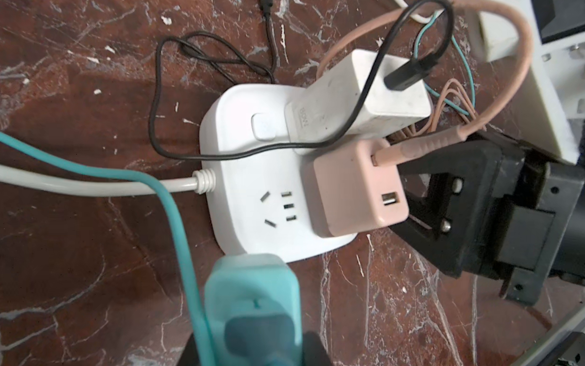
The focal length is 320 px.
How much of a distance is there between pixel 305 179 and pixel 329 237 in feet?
0.11

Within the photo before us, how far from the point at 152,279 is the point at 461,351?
0.27 metres

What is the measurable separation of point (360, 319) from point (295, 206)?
4.10 inches

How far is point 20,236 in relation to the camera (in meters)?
0.13

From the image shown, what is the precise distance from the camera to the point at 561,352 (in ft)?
1.26

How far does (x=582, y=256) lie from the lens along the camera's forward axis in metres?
0.17

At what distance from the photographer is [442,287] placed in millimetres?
301

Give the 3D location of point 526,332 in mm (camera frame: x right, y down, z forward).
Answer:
(241, 145, 369)

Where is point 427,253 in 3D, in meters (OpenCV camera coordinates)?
(0.072, 0.036, 0.186)

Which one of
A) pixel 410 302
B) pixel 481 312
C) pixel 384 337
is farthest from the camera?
pixel 481 312

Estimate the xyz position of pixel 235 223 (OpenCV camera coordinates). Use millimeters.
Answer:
(-30, 19, 160)

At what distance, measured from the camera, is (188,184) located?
0.16 metres

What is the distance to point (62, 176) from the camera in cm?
14.2

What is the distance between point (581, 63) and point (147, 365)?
10.07 inches

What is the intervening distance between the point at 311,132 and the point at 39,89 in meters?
0.14

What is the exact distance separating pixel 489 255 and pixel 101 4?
0.818 ft

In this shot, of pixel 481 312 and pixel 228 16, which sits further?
pixel 481 312

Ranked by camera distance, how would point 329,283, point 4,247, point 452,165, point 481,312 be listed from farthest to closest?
point 481,312 → point 329,283 → point 452,165 → point 4,247

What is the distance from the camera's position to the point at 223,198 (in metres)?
0.16

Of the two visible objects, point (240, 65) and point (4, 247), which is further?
point (240, 65)

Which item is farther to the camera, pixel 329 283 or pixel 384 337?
pixel 384 337

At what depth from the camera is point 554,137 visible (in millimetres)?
166

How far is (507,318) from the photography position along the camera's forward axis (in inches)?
13.93
